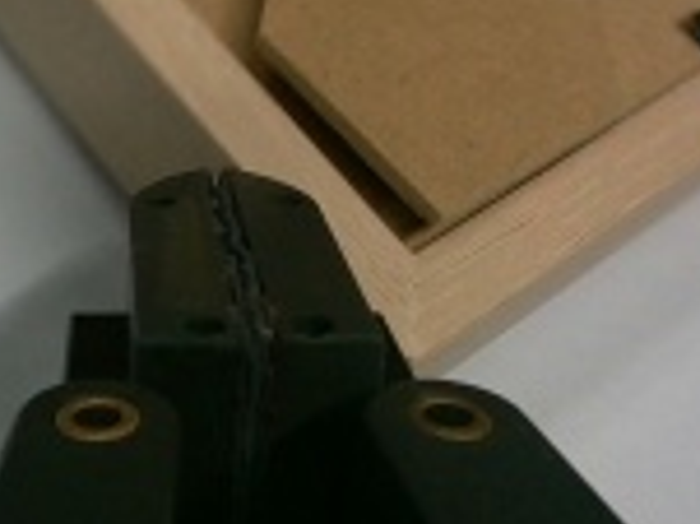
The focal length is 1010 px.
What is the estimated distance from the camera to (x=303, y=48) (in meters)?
0.108

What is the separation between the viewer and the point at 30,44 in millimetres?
127

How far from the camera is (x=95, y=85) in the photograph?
11.0 cm

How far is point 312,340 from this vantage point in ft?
0.238

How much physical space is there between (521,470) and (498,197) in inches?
1.76

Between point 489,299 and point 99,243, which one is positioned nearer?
point 489,299

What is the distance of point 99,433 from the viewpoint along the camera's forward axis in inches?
2.54

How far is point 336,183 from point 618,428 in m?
0.060

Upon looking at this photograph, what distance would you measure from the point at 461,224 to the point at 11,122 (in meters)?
0.065

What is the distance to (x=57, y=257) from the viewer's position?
12.4 cm

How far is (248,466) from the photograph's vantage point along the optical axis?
0.074 meters

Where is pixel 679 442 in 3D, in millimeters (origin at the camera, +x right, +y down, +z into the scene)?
(40, 23, 140)

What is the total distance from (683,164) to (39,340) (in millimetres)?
78

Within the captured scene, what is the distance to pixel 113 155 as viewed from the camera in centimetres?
12.6

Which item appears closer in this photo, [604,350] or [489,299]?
[489,299]

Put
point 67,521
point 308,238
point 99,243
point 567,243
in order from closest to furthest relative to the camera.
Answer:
point 67,521 → point 308,238 → point 567,243 → point 99,243

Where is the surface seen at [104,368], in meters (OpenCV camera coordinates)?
(-0.020, 0.009, 0.079)

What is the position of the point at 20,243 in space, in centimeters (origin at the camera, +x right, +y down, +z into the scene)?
(-4.2, -0.2, 12.3)

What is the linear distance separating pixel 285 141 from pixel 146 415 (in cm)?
3.9

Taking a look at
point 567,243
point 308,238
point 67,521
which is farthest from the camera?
point 567,243

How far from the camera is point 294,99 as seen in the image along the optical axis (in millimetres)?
111

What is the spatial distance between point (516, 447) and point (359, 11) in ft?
0.197
